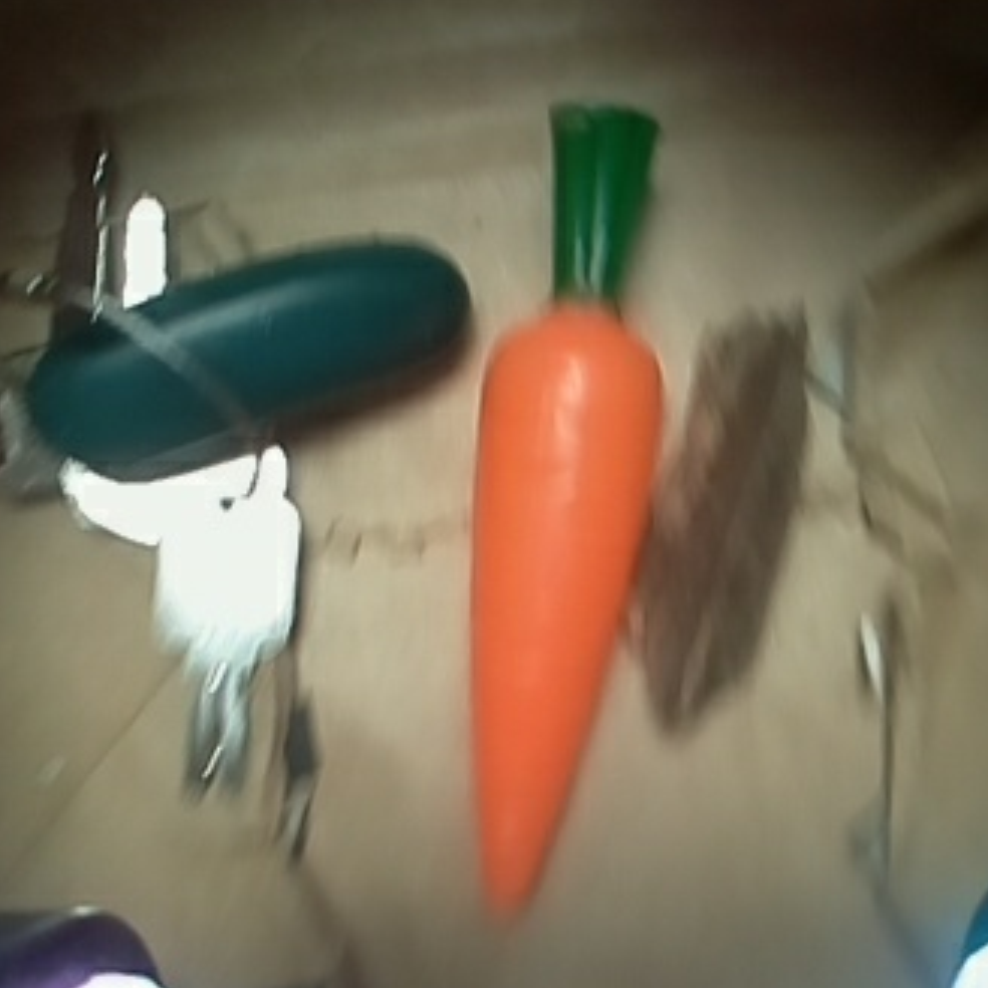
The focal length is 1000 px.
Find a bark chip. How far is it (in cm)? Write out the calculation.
Location: (724, 516)
Opposite edges: (663, 729), (780, 314)
Span in the image = √((780 - 663)² + (729 - 314)²) = 431 px
Actual span ≈ 7.6 cm
Distance = focal length · actual span / span in the image = 1000 · 7.6 / 431 = 17.6 cm
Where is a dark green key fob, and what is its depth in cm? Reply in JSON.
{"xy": [248, 353], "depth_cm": 16.3}
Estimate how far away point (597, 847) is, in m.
0.172
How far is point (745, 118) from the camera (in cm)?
17.6
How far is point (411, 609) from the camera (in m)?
0.174
